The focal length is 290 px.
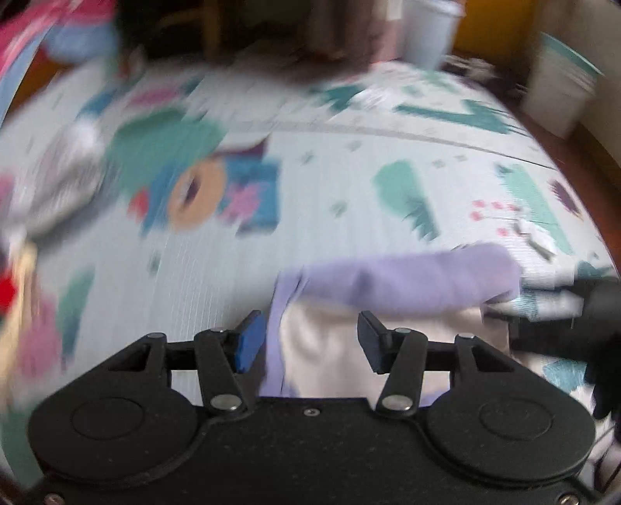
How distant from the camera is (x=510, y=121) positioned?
848 mm

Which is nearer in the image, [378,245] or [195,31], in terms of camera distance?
[378,245]

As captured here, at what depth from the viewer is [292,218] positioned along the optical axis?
17.66 inches

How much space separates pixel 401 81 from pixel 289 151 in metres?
0.647

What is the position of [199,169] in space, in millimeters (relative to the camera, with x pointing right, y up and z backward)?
(-216, 155, -503)

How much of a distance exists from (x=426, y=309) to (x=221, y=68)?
0.992m

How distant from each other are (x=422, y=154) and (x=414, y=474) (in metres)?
0.653

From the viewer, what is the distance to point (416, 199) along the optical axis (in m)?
0.501

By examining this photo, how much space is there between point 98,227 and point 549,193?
1.066 m

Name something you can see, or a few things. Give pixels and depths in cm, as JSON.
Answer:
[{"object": "lilac garment", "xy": [408, 286], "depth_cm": 35.1}, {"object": "patterned play mat", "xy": [330, 187], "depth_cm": 49.8}]

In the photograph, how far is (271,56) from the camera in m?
0.866

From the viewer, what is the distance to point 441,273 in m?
0.367

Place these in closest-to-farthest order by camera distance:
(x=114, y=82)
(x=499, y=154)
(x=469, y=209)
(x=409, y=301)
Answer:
(x=409, y=301), (x=469, y=209), (x=499, y=154), (x=114, y=82)

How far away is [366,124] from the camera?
64.6 centimetres

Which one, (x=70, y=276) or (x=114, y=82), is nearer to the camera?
(x=70, y=276)

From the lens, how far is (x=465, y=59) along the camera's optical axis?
1.139 metres

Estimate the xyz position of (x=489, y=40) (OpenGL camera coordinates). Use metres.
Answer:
(1.019, 1.219, -1.096)

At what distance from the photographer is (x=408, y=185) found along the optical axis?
20.54 inches
